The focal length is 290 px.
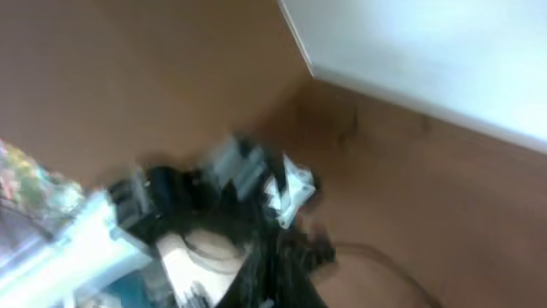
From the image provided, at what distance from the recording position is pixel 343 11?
29.84 inches

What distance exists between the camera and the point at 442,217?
57.9 cm

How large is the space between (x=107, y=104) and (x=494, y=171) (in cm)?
91.7

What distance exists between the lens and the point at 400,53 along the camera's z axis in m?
0.709

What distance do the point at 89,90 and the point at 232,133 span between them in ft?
1.430

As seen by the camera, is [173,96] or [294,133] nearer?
[173,96]

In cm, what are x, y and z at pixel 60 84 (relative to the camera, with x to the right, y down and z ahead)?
(-50.2, -16.4, 68.2)

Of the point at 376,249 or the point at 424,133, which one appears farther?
the point at 424,133

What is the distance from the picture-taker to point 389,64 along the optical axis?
30.29 inches

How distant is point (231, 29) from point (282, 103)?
0.304 m

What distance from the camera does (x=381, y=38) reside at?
725mm

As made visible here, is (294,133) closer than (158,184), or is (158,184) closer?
(158,184)

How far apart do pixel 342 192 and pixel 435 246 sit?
23.1cm

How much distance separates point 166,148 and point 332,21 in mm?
621

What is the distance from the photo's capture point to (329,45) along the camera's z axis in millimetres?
919

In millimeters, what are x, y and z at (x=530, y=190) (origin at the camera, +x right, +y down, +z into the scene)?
(486, 69, 540)

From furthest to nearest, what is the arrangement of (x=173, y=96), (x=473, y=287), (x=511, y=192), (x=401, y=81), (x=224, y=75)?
(x=224, y=75), (x=173, y=96), (x=401, y=81), (x=511, y=192), (x=473, y=287)

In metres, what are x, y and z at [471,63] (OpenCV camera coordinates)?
(0.403, -0.185, 0.580)

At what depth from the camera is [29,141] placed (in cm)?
69.5

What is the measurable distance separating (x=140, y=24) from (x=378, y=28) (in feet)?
1.939

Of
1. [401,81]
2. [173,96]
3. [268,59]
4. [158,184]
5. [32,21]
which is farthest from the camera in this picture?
[268,59]

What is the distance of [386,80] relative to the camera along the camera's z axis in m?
0.829

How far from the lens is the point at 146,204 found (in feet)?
0.875
